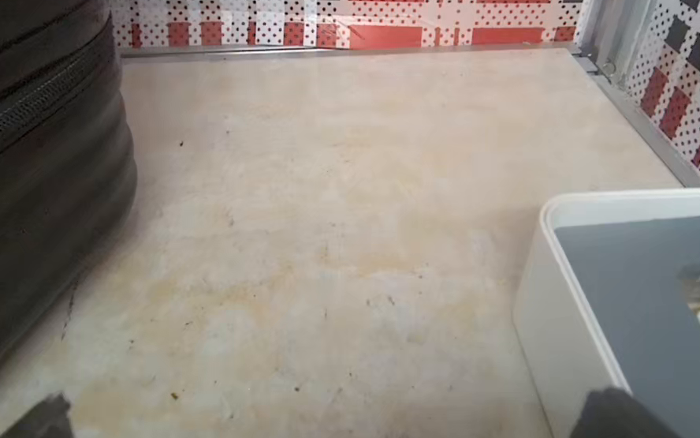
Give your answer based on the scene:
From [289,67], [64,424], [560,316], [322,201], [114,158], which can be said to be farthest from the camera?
[289,67]

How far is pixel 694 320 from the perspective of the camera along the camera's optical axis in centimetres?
20.8

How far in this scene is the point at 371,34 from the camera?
485 millimetres

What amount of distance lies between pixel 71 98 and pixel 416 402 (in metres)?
0.189

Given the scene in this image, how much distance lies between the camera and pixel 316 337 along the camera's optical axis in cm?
25.8

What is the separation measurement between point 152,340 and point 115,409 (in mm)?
32

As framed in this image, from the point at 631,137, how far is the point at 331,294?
10.59 inches

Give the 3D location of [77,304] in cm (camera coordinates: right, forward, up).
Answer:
(-13.5, 26.2, -3.8)

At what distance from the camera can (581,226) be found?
0.791ft

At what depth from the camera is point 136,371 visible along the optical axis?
241mm

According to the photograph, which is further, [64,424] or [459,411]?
[459,411]

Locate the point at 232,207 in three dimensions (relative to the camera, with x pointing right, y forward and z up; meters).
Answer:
(-0.071, 0.315, 0.007)

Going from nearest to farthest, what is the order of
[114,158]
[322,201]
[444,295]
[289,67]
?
1. [114,158]
2. [444,295]
3. [322,201]
4. [289,67]

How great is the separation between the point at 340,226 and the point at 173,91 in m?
0.196

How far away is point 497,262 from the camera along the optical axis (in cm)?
29.8

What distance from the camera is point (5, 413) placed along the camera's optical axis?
22.5 cm

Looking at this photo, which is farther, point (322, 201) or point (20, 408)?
point (322, 201)

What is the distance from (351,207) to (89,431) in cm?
16.9

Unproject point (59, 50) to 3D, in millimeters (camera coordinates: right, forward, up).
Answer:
(-119, 203, 64)

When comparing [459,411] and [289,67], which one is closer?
[459,411]

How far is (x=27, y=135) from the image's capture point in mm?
198

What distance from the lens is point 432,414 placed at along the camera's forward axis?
0.236m

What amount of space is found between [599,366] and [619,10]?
390mm
